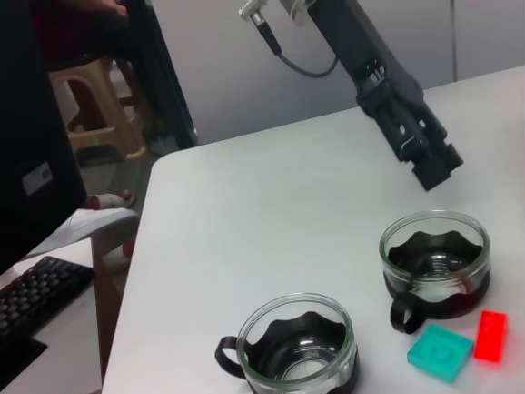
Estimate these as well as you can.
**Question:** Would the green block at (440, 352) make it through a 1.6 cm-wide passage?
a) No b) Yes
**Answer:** a

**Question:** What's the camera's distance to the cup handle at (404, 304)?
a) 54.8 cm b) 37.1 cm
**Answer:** b

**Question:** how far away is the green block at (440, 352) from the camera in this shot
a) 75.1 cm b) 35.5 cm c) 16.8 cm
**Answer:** b

